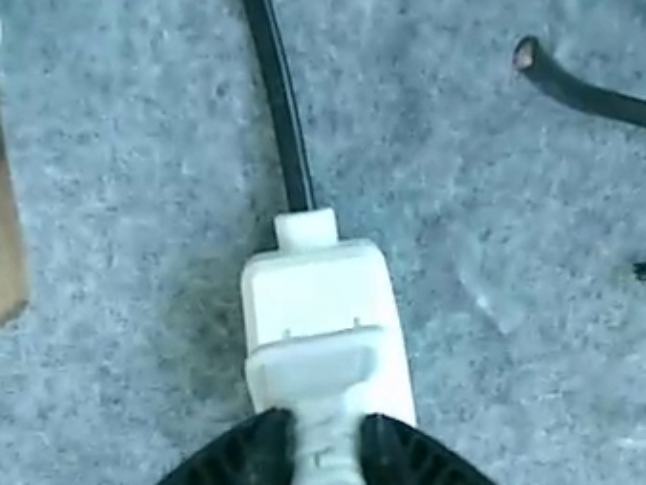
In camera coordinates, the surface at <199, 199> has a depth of 181 mm.
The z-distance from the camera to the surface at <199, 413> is 187 mm.
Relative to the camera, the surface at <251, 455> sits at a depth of 114 mm.
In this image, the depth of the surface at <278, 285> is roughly 163 mm.
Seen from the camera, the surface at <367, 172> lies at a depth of 182 mm.
